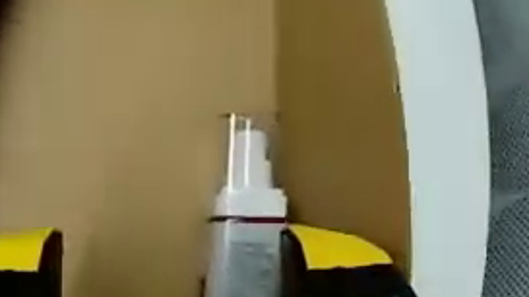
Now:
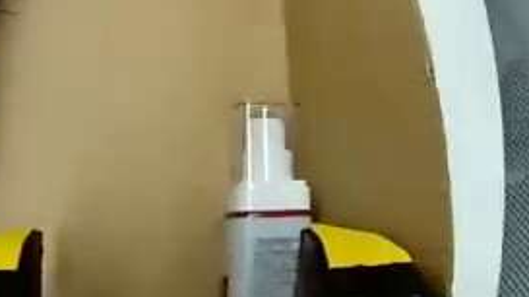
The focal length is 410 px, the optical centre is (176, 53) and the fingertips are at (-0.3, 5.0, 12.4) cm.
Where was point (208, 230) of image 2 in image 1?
[189, 234]
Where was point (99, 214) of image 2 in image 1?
[94, 216]
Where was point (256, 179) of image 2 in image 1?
[237, 186]
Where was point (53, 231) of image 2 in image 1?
[68, 233]
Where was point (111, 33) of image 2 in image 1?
[113, 46]
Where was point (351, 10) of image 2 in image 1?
[333, 31]
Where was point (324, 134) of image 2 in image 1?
[305, 144]
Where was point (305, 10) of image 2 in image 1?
[293, 29]
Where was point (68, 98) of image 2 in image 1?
[72, 106]
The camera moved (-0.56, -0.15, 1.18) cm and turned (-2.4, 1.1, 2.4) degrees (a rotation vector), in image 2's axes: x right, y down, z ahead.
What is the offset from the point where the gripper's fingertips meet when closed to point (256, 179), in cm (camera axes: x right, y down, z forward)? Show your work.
Same point in image 1: (237, 186)
Lens distortion: small
Corrected for the turn = (237, 186) rotated by (2.4, -1.1, -2.4) degrees = (233, 164)
Parallax in x = 233 - 256 = -23 px
Pixels from centre = 233 - 176 = 57 px
Depth = (focal length × move right - pixels from centre × move ahead) / parallax = (410 × (-0.56) - 57 × 1.18) / (-23) = (-229.6 - 67.26) / (-23) = -296.86 / (-23) = 12.9 cm
Right of the camera ≈ 2.7 cm
Down from the camera ≈ 4.2 cm
Offset = (right, down, depth) - fingertips = (2.7, 4.2, 12.9) - (-0.3, 5.0, 12.4) = (3.0, -0.8, 0.5) cm
Is that point where the fingertips would close? maybe
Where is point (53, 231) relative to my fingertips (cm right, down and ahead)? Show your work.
Same point in image 1: (68, 233)
Lens distortion: too large to triangulate
Depth ≈ 13.5 cm
Right of the camera ≈ -4.5 cm
Down from the camera ≈ 6.5 cm
Offset = (right, down, depth) - fingertips = (-4.5, 6.5, 13.5) - (-0.3, 5.0, 12.4) = (-4.2, 1.5, 1.1) cm
Is that point where the fingertips would close? maybe
